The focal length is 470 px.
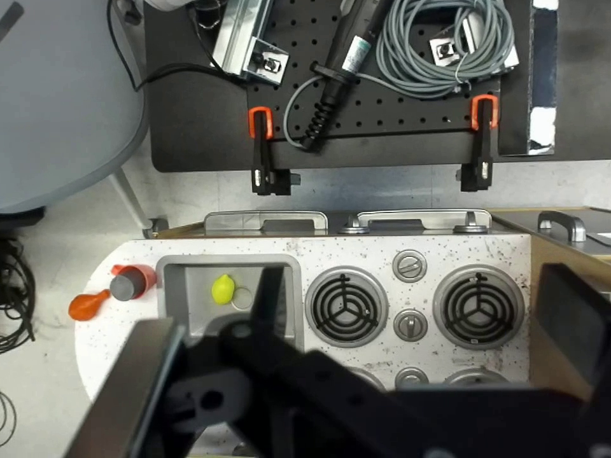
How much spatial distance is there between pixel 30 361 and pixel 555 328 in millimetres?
1768

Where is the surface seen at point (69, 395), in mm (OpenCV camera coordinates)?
(-758, 539, 1556)

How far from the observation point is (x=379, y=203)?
1263 millimetres

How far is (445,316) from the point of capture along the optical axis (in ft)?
2.325

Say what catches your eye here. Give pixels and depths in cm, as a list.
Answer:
- grey chair [49, 109]: 93.9 cm

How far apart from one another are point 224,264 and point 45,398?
1.119 m

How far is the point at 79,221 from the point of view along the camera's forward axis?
146.9cm

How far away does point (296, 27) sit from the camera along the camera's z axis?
60.1cm

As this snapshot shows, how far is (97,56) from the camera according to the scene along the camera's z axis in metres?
0.904

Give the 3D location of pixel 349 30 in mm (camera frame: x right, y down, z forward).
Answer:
(53, -238, 558)

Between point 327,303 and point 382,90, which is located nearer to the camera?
point 382,90

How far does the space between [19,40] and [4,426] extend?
4.310ft

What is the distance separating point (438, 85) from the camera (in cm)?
55.0

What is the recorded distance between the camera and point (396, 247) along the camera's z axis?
28.15 inches

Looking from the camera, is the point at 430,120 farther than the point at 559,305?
Yes

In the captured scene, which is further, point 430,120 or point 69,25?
point 69,25

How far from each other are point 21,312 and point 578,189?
1654 mm

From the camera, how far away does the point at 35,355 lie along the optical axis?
1.563 meters
